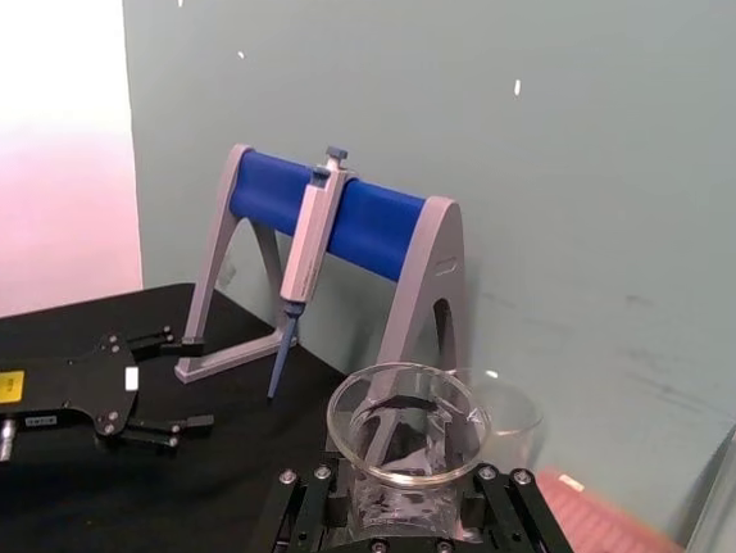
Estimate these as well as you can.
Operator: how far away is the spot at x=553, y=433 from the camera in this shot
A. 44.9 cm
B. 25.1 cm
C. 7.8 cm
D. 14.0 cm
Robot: A. 44.9 cm
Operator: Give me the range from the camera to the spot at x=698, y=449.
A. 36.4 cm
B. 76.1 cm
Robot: A. 36.4 cm
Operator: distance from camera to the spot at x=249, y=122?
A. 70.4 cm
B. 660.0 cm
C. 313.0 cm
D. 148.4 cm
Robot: A. 70.4 cm
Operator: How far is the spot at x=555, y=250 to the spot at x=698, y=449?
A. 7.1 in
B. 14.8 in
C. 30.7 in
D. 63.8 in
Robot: A. 7.1 in
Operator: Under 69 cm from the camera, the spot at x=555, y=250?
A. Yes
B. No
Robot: A. Yes
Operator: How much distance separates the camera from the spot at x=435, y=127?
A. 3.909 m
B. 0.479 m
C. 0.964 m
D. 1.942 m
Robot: B. 0.479 m
